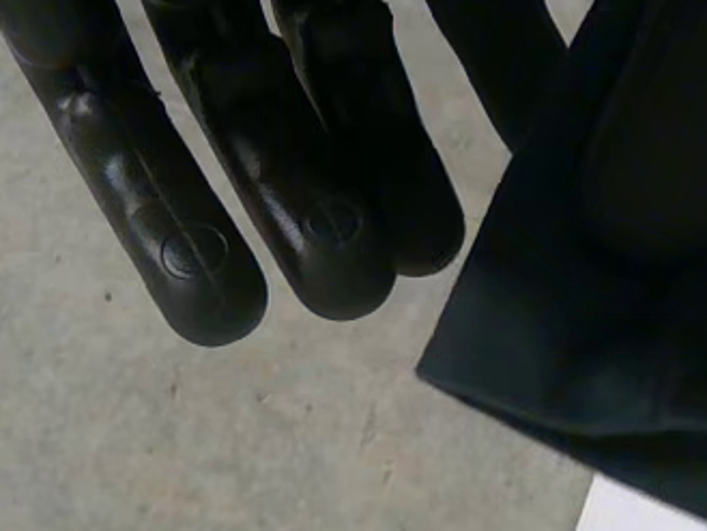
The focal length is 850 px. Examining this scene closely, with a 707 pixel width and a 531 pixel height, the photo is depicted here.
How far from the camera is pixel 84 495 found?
1.638 feet

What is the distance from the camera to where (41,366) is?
0.509 meters

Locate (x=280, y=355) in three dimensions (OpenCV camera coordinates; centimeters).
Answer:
(-4.3, 5.5, 51.4)

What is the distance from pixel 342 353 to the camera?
1.688 ft

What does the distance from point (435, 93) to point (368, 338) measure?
0.160 metres

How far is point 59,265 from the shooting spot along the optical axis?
51.8 centimetres

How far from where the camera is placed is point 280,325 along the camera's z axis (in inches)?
20.34

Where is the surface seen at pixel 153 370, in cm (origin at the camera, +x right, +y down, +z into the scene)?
(-11.8, 6.3, 51.1)

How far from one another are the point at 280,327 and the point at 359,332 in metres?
0.048

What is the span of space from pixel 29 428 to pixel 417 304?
240 millimetres

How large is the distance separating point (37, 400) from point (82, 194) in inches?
4.91

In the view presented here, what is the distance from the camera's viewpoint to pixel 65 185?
20.65 inches

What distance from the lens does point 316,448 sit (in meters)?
0.507

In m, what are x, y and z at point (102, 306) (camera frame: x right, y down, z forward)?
(-0.148, 0.025, 0.515)

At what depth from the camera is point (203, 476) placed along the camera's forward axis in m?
0.503

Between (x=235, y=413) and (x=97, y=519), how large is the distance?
0.099m

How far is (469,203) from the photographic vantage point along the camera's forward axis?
531mm
